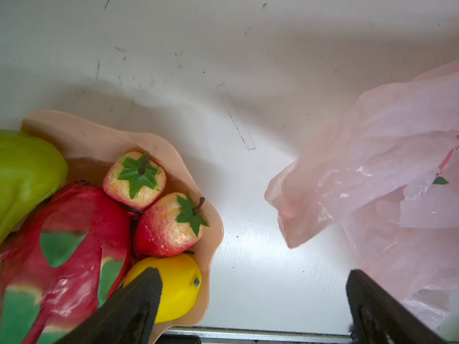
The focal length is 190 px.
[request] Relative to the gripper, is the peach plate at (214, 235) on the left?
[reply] Yes
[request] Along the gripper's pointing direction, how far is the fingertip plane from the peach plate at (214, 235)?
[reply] The peach plate at (214, 235): 3.7 in.
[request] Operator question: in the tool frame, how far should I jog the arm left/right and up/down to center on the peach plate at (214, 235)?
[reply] Move the gripper 1.7 in to the left and 2.6 in down.
